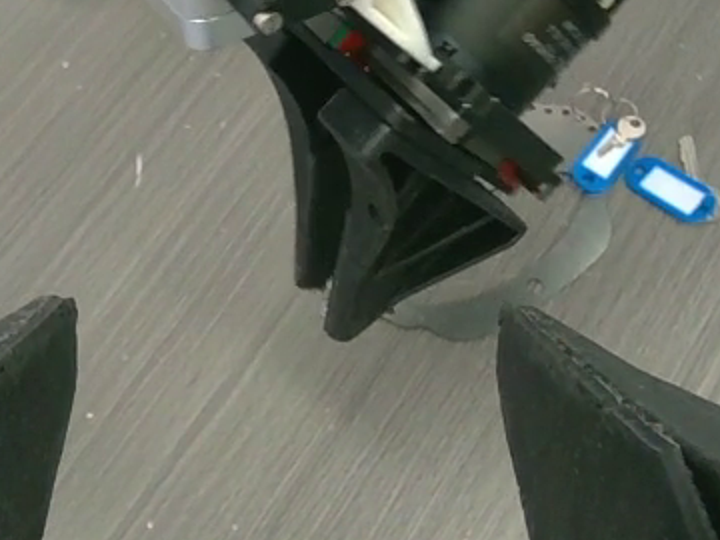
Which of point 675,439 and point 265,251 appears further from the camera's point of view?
point 265,251

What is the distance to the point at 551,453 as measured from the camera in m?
0.121

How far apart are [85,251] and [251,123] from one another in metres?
0.131

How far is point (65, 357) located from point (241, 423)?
0.318 meters

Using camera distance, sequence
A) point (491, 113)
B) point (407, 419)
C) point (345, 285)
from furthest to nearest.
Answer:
point (407, 419) → point (345, 285) → point (491, 113)

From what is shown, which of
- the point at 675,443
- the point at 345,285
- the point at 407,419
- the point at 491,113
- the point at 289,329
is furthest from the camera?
the point at 289,329

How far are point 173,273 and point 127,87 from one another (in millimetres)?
156

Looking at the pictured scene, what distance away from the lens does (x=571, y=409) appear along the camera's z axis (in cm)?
11.3

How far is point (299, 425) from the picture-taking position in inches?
17.61

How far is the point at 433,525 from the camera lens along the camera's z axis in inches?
16.24

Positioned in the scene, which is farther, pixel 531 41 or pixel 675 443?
pixel 531 41

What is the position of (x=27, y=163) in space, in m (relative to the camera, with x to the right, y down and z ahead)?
(-0.226, -0.072, 0.567)

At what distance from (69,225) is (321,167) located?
303mm

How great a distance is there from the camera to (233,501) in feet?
1.434

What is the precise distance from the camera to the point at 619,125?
1.586 ft

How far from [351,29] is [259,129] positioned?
31.7 cm

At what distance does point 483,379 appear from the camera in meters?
0.438

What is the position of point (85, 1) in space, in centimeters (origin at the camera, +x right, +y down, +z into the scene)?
(-20.8, -20.3, 62.7)

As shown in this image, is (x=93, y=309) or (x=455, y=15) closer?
(x=455, y=15)

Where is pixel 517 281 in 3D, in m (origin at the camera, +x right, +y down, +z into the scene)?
(0.080, 0.005, 0.457)

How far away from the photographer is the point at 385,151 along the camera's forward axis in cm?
23.3

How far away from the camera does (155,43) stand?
1.942ft

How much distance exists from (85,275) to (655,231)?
1.067 ft
